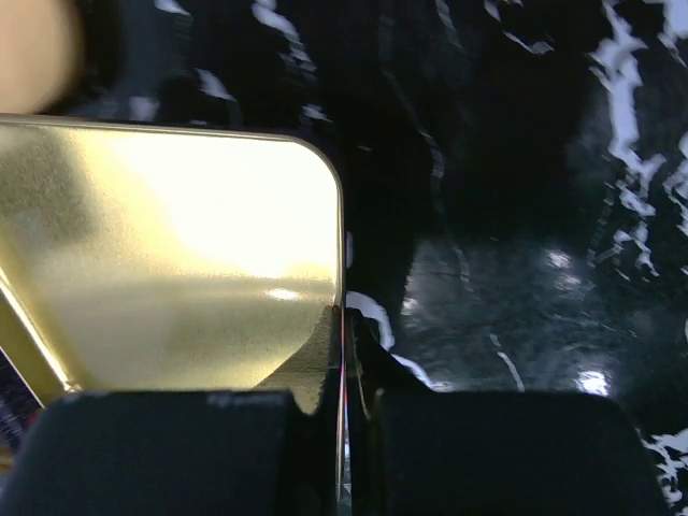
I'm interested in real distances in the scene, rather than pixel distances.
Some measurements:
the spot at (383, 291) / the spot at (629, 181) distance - 4.0 inches
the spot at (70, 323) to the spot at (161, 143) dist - 4.4 inches
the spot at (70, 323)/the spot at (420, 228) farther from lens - the spot at (70, 323)
